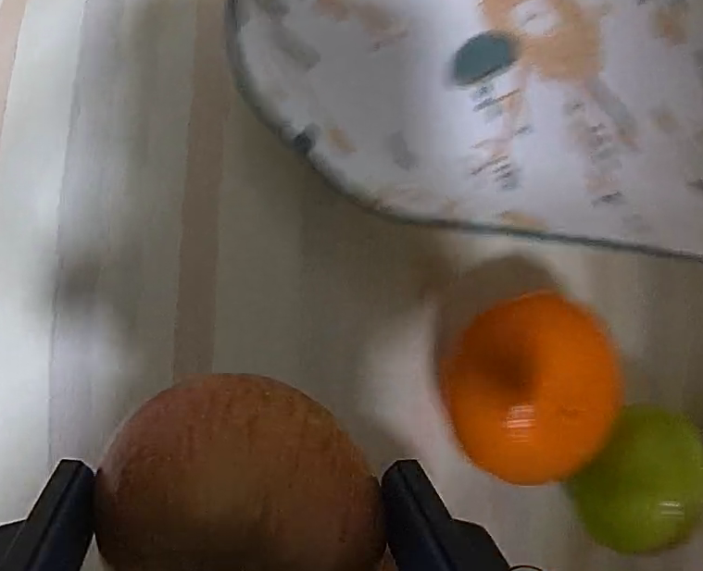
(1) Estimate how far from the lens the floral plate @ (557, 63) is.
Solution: 0.229 m
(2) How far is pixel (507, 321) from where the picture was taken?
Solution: 0.176 m
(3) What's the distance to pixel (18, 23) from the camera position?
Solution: 0.186 m
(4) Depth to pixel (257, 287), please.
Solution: 0.194 m
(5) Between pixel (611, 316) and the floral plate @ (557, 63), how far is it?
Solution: 0.111 m
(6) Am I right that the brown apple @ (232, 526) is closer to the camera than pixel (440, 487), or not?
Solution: yes
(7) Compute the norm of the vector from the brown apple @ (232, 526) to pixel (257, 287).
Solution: 0.118 m
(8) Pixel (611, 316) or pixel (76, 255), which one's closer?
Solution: pixel (76, 255)
